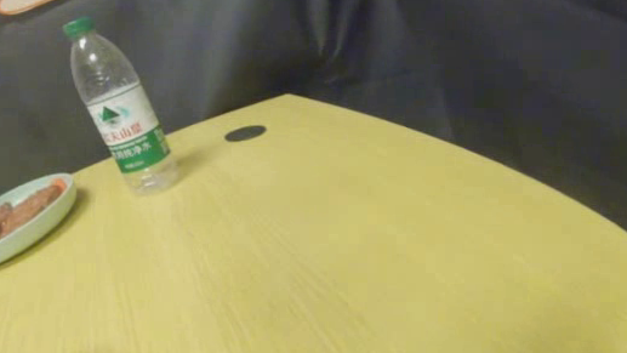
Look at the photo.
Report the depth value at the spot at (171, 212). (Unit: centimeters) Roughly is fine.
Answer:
Relative to the camera, the spot at (171, 212) sits at a depth of 37 cm.
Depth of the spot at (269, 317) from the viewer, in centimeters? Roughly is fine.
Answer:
From the viewpoint of this photo, the spot at (269, 317) is 21 cm away.
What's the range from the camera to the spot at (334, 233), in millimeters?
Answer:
The range from the camera to the spot at (334, 233) is 287 mm.
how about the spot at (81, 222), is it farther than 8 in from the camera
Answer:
Yes.
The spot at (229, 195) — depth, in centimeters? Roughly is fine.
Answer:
Looking through the camera, the spot at (229, 195) is about 38 cm away.
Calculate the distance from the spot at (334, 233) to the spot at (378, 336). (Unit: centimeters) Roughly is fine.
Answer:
The Euclidean distance from the spot at (334, 233) to the spot at (378, 336) measures 11 cm.
